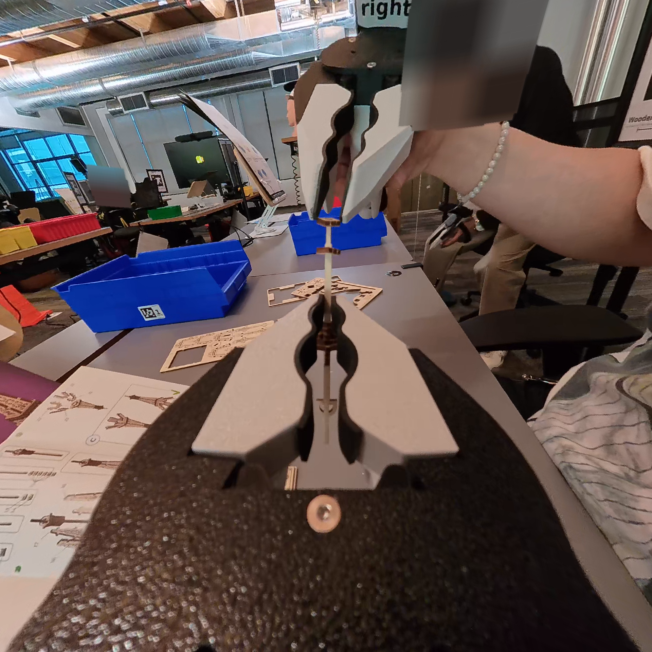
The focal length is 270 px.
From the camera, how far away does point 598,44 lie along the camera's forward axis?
8.362ft

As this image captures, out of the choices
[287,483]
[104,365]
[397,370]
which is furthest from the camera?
[104,365]

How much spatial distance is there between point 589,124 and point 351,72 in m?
1.292

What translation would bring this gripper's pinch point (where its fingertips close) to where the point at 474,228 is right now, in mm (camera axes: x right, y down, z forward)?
(679, -429, 1095)

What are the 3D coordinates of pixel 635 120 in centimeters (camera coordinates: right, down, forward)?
(58.4, -38.7, 51.6)

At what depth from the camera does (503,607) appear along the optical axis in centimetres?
4.0

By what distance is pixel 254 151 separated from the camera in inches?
47.60

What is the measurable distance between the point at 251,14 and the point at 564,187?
261.13 inches

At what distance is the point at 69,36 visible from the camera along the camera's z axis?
4.199m

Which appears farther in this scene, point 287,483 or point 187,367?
point 187,367

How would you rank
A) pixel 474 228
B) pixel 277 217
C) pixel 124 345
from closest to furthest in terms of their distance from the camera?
pixel 124 345, pixel 474 228, pixel 277 217

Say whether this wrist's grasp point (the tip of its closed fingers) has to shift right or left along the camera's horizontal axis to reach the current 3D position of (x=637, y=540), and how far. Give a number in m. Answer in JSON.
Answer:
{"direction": "right", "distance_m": 0.163}

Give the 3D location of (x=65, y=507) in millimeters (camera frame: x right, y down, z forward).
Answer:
(-190, 132, 199)

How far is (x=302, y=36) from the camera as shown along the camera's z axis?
4.504 m

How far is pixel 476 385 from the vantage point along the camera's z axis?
0.295 m

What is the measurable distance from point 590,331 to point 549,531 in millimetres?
483

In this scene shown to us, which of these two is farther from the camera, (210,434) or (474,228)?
(474,228)

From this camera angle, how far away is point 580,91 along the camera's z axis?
108.13 inches

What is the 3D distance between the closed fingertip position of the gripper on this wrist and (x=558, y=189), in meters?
0.248

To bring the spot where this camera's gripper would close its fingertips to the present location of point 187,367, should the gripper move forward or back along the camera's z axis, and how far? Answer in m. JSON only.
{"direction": "forward", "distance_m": 0.240}

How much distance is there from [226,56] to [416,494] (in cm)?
687.4

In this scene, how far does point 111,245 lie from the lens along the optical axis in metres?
4.180

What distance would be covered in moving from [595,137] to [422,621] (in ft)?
4.766

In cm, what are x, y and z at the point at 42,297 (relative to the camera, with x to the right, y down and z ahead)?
(-347.5, -34.4, 335.4)

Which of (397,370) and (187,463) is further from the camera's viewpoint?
(397,370)

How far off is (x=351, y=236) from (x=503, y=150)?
60.1 cm

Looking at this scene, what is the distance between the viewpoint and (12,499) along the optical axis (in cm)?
19.9
